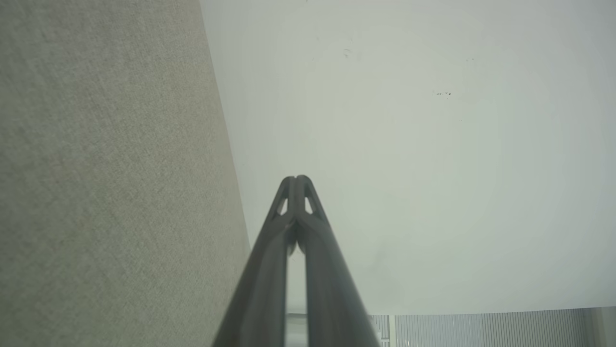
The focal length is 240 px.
**Camera distance of the spot at pixel [442, 242]? Report lengths in inches. No need to be exact.**
The spot at pixel [442, 242] appears at a camera distance of 32 inches.

**farther from camera: the spot at pixel [148, 104] than the spot at pixel [61, 113]? Reply YES or NO.**
YES.

**Estimate how far from the lens the spot at pixel [473, 163] is. Report lengths in inches. No need to be exact.**
The spot at pixel [473, 163] sits 27 inches from the camera.

**Next: the spot at pixel [157, 233] or the spot at pixel [484, 163], which is closer to the camera?**
Between the spot at pixel [484, 163] and the spot at pixel [157, 233], the nearer to the camera turns out to be the spot at pixel [157, 233].

